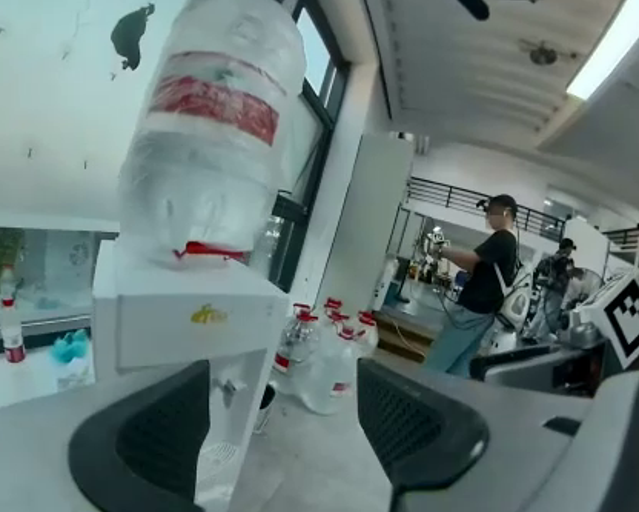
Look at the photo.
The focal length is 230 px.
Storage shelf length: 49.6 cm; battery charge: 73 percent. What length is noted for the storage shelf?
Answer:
The storage shelf's length is noted as 49.6 cm.
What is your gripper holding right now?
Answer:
Nothing, it's empty.
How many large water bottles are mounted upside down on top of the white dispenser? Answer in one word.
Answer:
One
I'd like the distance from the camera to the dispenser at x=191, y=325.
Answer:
Maybe 27 cm.
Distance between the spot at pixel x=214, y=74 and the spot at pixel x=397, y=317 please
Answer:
I get 297 cm.
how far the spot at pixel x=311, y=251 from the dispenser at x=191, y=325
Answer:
Looks like 166 cm.
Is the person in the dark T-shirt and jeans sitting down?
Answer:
No, they're standing.
